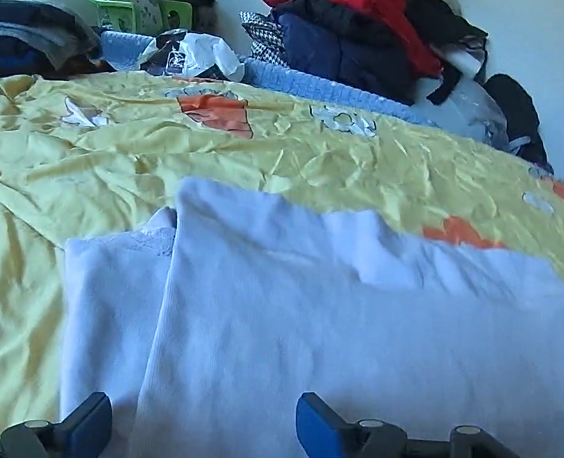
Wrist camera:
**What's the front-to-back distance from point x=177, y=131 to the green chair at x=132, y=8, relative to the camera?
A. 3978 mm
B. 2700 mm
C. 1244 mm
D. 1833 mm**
C

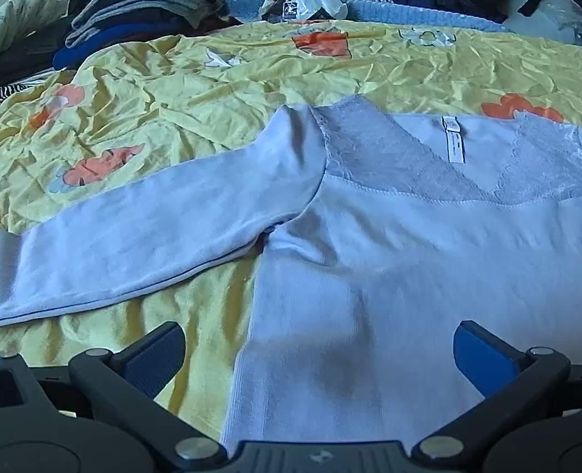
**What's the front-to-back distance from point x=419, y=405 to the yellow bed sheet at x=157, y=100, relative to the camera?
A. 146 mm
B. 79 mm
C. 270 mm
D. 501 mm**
C

